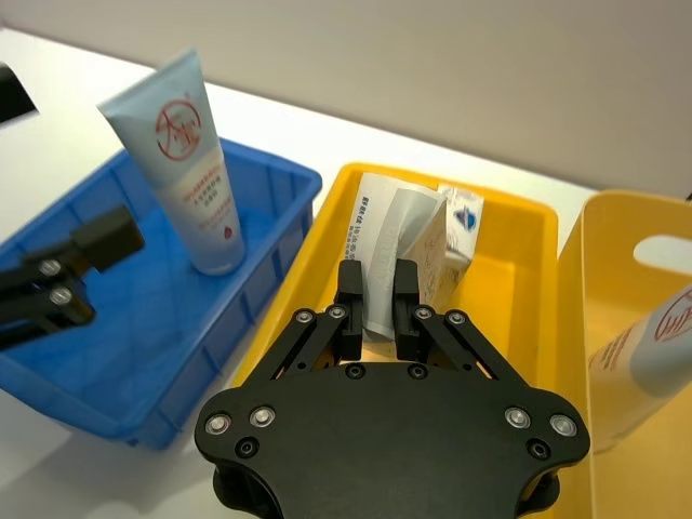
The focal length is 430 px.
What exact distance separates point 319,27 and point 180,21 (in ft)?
0.65

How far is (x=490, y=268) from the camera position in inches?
14.81

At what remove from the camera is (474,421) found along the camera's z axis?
10.7 centimetres

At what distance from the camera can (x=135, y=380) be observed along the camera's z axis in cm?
32.0

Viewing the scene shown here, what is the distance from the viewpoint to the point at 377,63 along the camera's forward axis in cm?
42.2

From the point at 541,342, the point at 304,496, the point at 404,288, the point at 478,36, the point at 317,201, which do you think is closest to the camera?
the point at 304,496

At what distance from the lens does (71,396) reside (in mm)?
241

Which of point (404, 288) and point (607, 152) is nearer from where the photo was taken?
point (404, 288)

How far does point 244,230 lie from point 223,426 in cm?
30.9

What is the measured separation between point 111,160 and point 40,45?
0.42 metres

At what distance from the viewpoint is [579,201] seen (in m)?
0.43

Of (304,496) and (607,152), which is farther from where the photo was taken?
(607,152)

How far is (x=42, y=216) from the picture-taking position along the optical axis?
329mm

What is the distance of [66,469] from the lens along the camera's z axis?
0.28 m

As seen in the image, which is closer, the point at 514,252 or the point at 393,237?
the point at 393,237

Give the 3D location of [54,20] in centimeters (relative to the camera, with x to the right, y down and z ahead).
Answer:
(-42.2, -34.3, 60.5)

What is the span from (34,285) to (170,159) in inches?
4.10

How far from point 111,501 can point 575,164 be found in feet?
1.54

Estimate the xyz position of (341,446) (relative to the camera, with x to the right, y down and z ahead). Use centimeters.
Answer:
(-0.2, 4.5, 10.2)

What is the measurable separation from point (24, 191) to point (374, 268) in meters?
0.45

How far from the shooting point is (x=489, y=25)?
351 mm

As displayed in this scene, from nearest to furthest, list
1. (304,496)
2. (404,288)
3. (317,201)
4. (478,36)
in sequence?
(304,496) → (404,288) → (478,36) → (317,201)

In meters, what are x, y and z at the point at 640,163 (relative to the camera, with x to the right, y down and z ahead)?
(0.266, -0.086, 0.383)
